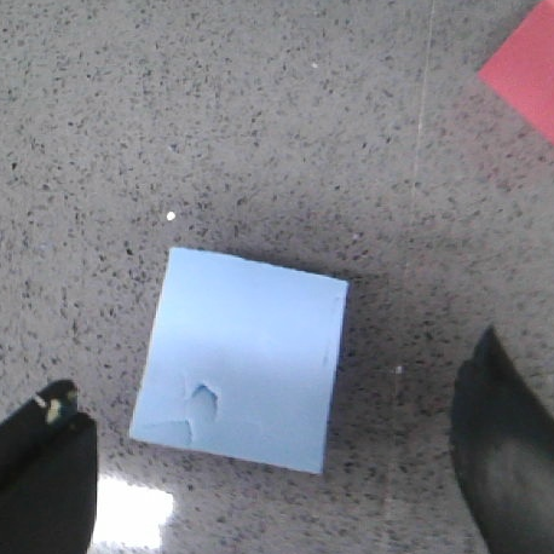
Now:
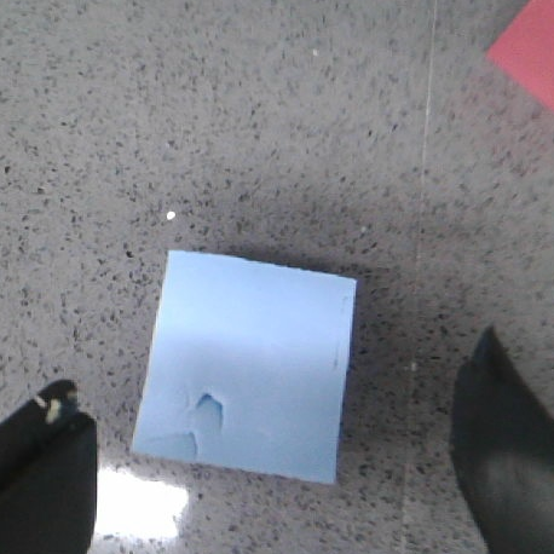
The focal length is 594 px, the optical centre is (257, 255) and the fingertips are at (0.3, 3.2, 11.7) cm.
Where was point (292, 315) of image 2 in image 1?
[285, 312]
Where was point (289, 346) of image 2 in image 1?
[282, 342]
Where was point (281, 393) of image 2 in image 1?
[273, 386]
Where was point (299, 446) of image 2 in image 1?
[289, 437]
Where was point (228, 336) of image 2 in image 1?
[224, 331]
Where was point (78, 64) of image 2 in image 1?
[86, 67]
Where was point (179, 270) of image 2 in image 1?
[179, 266]
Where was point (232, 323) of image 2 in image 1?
[228, 318]
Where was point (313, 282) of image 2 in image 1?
[307, 283]
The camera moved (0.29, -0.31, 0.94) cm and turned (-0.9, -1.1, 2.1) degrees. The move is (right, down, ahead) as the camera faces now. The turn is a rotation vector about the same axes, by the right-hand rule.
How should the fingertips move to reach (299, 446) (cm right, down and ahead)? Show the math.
Match in image 1: (289, 437)
Lens distortion: small
With the camera's turn undone = (289, 437) rotated by (0.9, 1.1, -2.1) degrees = (307, 426)
Disparity in y = 426 − 446 = -20 px
Pixels from centre = 426 − 255 = 171 px
Depth = (focal length × move down − pixels from centre × move ahead) ÷ disparity = (594 × (-0.31) − 171 × 0.94) ÷ (-20) = (-184.14 − 160.74) ÷ (-20) = -344.88 ÷ (-20) = 17.2 cm
Right of the camera = (x − centre x) × depth ÷ focal length = (299 − 257) × 17.2 ÷ 594 = 1.2 cm
Down from the camera = (y − centre y) × depth ÷ focal length = (446 − 255) × 17.2 ÷ 594 = 5.5 cm
Offset = (right, down, depth) − fingertips = (1.2, 5.5, 17.2) − (0.3, 3.2, 11.7) = (0.9, 2.3, 5.5) cm
Between the fingers? no
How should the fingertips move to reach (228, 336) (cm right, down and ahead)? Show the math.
Match in image 1: (224, 331)
Lens distortion: small
With the camera's turn undone = (224, 331) rotated by (0.9, 1.1, -2.1) degrees = (238, 322)
Disparity in y = 322 − 336 = -14 px
Pixels from centre = 322 − 255 = 67 px
Depth = (focal length × move down − pixels from centre × move ahead) ÷ disparity = (594 × (-0.31) − 67 × 0.94) ÷ (-14) = (-184.14 − 62.98) ÷ (-14) = -247.12 ÷ (-14) = 17.7 cm
Right of the camera = (x − centre x) × depth ÷ focal length = (228 − 257) × 17.7 ÷ 594 = -0.9 cm
Down from the camera = (y − centre y) × depth ÷ focal length = (336 − 255) × 17.7 ÷ 594 = 2.4 cm
Offset = (right, down, depth) − fingertips = (-0.9, 2.4, 17.7) − (0.3, 3.2, 11.7) = (-1.2, -0.8, 6.0) cm
Between the fingers? no
